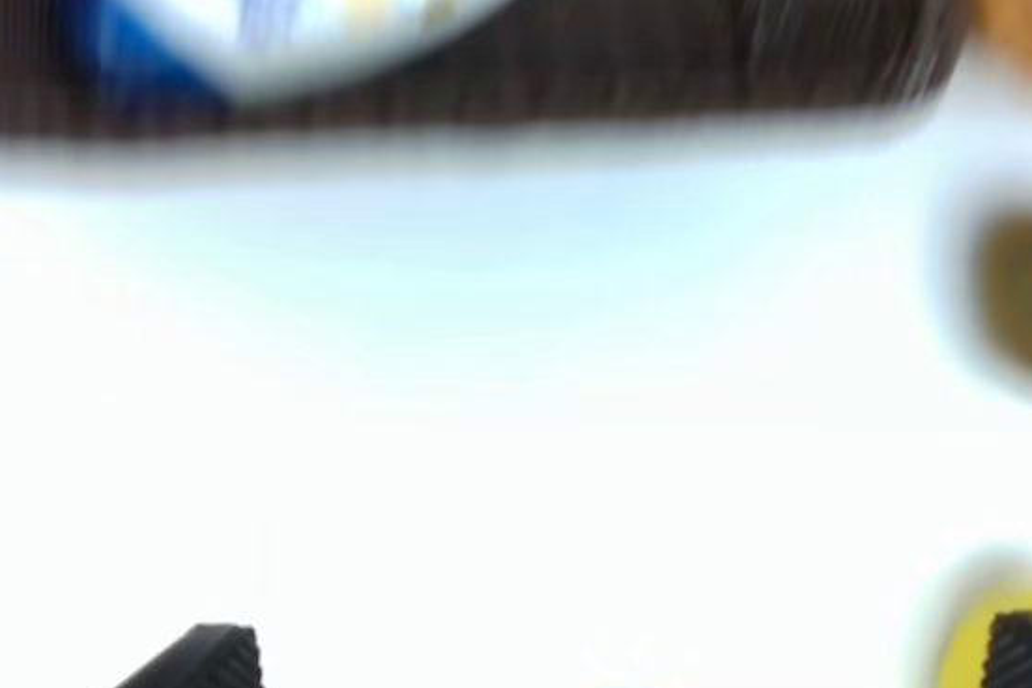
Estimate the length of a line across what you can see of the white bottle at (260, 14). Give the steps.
True size ≈ 13.0 cm
Endpoints: (71, 14), (492, 14)
Size in the image = 492 - 71 = 421 px
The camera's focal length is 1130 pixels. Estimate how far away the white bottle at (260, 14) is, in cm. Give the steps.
Distance = focal length × true size / size in the image = 1130 × 13.0 / 421 = 34.9 cm
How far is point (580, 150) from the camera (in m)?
0.400
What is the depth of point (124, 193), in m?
0.360
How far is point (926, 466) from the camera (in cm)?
44.0
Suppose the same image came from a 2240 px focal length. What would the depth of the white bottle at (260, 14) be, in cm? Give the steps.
Distance = focal length × true size / size in the image = 2240 × 13.0 / 421 = 69.2 cm
